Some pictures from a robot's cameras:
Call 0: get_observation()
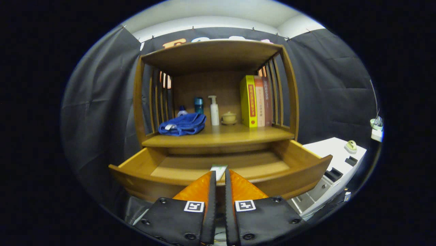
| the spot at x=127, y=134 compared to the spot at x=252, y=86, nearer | the spot at x=252, y=86 |
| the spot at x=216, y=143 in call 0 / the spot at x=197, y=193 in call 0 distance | 29.1 centimeters |
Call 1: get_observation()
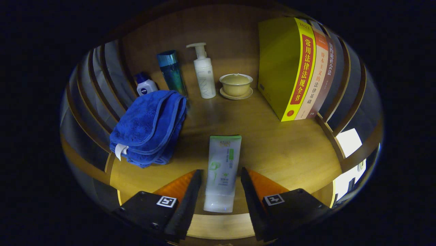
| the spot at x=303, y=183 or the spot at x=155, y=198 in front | the spot at x=155, y=198 |
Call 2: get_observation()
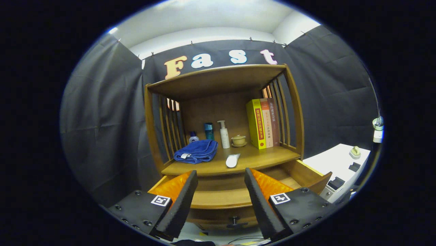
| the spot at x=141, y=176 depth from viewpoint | 71.2 centimeters |
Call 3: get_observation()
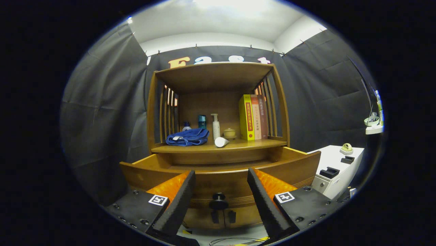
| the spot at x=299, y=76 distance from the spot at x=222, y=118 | 122.1 centimeters |
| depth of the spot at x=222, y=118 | 77.9 centimeters |
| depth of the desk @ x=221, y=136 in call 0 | 46.3 centimeters |
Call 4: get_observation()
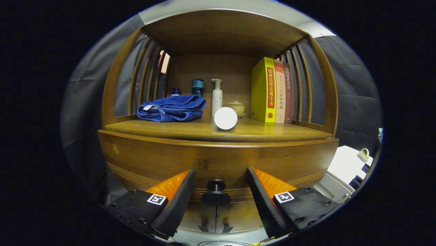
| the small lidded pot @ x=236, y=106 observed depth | 51.8 centimeters |
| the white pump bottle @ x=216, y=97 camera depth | 53.4 centimeters |
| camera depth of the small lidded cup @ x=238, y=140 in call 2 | 64.9 centimeters |
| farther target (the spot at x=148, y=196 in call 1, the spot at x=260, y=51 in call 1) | the spot at x=260, y=51 in call 1 |
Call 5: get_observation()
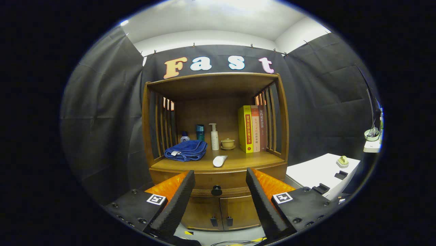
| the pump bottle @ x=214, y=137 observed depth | 80.1 centimeters |
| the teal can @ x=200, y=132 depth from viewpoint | 80.0 centimeters |
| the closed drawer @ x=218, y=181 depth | 41.5 centimeters |
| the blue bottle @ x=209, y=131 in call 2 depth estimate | 69.4 centimeters |
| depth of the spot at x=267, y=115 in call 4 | 42.7 centimeters |
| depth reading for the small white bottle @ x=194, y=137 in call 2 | 69.5 centimeters |
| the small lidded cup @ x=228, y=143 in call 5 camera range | 77.4 centimeters |
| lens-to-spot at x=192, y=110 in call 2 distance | 71.3 centimeters |
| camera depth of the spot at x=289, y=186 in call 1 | 17.4 centimeters |
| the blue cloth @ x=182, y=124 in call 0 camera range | 51.7 centimeters |
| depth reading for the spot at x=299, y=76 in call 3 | 101.4 centimeters |
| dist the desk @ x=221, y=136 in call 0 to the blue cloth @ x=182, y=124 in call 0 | 20.3 centimeters |
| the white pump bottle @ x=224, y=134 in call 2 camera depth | 67.5 centimeters |
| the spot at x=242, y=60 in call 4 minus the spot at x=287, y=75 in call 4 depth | 15.4 centimeters |
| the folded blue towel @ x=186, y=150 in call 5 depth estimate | 57.9 centimeters |
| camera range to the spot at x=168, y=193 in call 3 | 7.9 centimeters |
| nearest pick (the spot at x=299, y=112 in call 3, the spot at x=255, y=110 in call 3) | the spot at x=255, y=110 in call 3 |
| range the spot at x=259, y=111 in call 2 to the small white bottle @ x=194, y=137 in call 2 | 43.3 centimeters |
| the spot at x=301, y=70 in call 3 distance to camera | 100.0 centimeters |
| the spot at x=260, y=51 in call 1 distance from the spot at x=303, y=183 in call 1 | 44.3 centimeters |
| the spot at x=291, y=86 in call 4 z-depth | 38.6 centimeters |
